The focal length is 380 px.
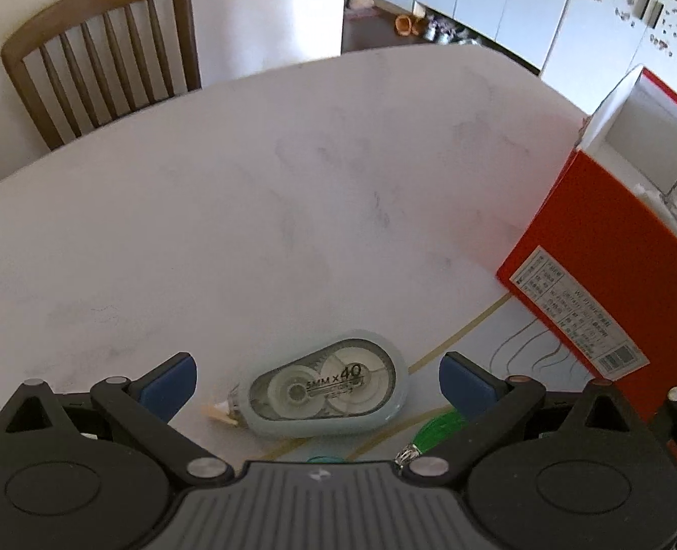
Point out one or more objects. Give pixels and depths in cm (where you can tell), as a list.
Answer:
- pale blue-grey plastic correction-tape dispenser (326,396): 16.9 cm
- green tassel (439,434)
- white oval table (232,212): 23.8 cm

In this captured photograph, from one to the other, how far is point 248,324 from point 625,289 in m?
0.201

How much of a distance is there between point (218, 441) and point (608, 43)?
203.7 cm

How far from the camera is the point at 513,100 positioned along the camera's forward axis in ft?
1.143

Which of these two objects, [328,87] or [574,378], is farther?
[328,87]

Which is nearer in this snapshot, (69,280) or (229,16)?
(69,280)

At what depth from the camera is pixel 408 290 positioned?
0.219 m

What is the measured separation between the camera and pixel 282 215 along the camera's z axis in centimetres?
23.9

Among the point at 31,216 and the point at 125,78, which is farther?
the point at 125,78

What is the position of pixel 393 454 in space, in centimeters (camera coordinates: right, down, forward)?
(2.8, 8.8, 17.0)

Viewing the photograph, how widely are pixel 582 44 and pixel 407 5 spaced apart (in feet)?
4.119

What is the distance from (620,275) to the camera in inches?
5.93

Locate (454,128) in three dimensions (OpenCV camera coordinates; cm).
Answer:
(10.4, -12.8, 30.6)

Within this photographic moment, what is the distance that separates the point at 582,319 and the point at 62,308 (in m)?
0.313

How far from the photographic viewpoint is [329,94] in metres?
0.314

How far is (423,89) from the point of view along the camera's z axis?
0.336 m

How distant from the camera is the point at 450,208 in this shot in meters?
0.255

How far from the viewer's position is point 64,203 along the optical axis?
0.756ft
